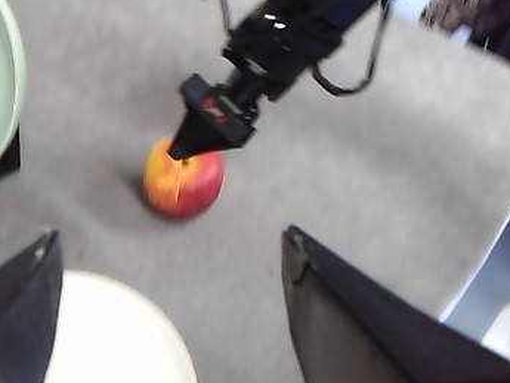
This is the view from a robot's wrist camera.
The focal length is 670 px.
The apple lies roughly 17.6 inches from the fingertips.
